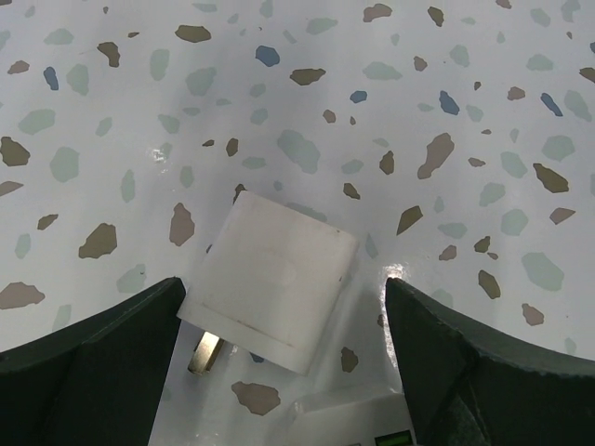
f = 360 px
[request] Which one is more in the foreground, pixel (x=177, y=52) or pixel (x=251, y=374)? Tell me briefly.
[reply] Going with pixel (x=251, y=374).
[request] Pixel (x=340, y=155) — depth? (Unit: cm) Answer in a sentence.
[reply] It's 18.7 cm away.
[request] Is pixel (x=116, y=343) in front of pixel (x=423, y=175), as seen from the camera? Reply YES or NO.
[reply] YES.
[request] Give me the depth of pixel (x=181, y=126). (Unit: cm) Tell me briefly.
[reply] Roughly 18.9 cm.
